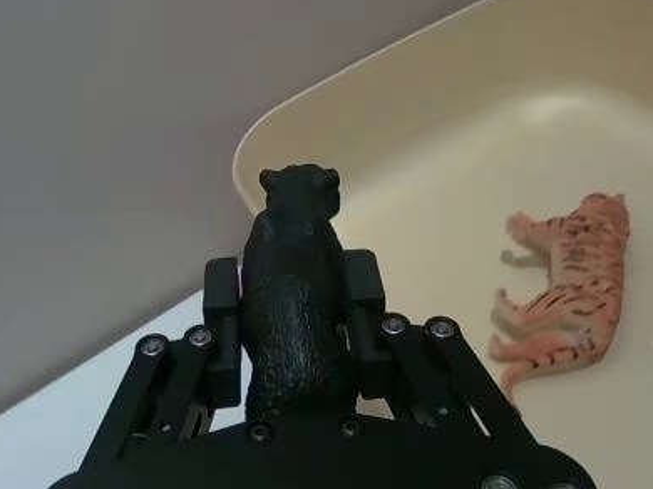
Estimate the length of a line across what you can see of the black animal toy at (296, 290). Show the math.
True size ≈ 2.5 cm
Endpoints: (243, 294), (343, 288)
Apparent size = sqrt((343 - 243)^2 + (294 - 288)^2) = 100 px
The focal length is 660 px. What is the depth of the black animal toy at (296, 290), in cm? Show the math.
Depth = focal length * true size / apparent size = 660 * 2.5 / 100 = 16.5 cm
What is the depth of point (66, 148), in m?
0.29
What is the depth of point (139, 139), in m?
0.31
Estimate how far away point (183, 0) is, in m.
0.29
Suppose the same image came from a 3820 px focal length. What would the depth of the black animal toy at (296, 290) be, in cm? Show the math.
Depth = focal length * true size / apparent size = 3820 * 2.5 / 100 = 95.5 cm
